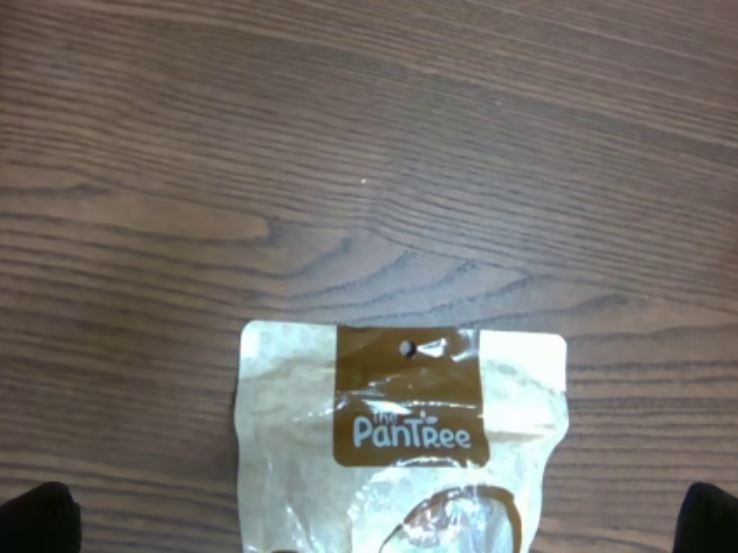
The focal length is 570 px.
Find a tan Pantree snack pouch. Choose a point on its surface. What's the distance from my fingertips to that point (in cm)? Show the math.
Where the fingertips would meet: pixel (363, 515), depth ≈ 9.5 cm
Tan Pantree snack pouch: pixel (403, 421), depth ≈ 25.2 cm
Ahead = object depth − fingertip depth = 25.2 − 9.5 = 15.7 cm
Right of the fingertips ≈ 1.6 cm
Down from the fingertips ≈ 1.3 cm
Distance = √(ahead² + right² + down²) = √(15.7² + 1.6² + 1.3²) = 15.8 cm
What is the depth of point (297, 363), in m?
0.263
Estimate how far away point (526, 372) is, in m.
0.275
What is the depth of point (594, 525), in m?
0.285
